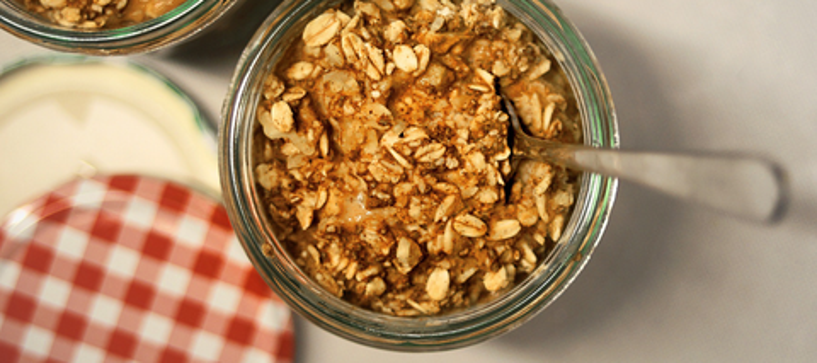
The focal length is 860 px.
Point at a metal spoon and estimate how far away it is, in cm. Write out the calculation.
Pixel: (671, 172)
Endpoints: (508, 135), (787, 196)
Apparent size = sqrt((787 - 508)^2 + (196 - 135)^2) = 286 px
True size ≈ 7.0 cm
Distance = focal length * true size / apparent size = 860 * 7.0 / 286 = 21.0 cm
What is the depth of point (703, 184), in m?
0.209
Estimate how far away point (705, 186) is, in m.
0.208
